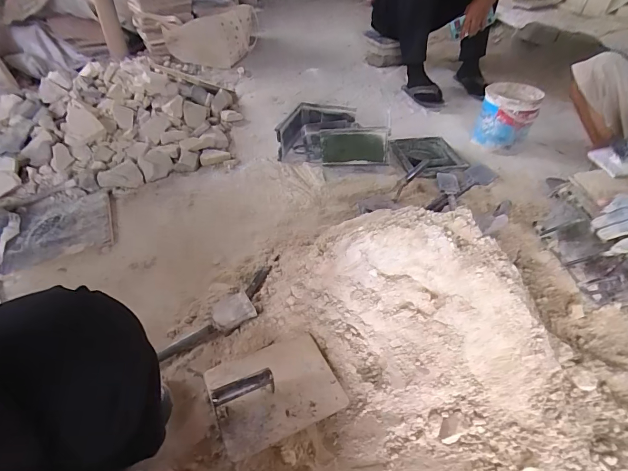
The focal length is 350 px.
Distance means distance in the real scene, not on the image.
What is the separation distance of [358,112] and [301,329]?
82.2cm

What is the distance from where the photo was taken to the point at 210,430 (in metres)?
0.581

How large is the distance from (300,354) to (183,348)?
0.727 feet

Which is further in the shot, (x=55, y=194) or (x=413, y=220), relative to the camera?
(x=55, y=194)

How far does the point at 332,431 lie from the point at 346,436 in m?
0.023

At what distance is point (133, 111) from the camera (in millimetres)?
1227

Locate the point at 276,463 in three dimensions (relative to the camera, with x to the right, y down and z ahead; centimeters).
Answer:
(-5.7, 34.3, 52.7)

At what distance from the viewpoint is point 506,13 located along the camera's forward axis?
2.234 metres

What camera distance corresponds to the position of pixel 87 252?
0.870m

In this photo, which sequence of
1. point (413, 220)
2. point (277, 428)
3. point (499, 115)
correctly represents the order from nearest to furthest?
point (277, 428)
point (413, 220)
point (499, 115)

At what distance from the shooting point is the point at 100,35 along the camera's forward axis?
5.390 feet

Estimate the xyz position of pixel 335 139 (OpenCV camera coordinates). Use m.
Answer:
(0.064, -0.291, 1.069)

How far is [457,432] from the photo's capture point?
0.565 meters

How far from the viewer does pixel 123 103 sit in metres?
1.199

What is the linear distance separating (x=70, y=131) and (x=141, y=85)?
0.946 feet

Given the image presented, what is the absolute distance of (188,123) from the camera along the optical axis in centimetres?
124.3

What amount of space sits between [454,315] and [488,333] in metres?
0.059

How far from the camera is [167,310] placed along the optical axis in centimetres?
75.5

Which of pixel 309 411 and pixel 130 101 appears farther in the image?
pixel 130 101

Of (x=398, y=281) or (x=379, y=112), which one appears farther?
(x=379, y=112)

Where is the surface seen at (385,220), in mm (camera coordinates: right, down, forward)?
(134, -29, 669)

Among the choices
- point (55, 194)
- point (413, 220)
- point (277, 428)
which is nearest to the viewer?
point (277, 428)

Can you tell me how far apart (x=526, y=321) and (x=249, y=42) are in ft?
5.769
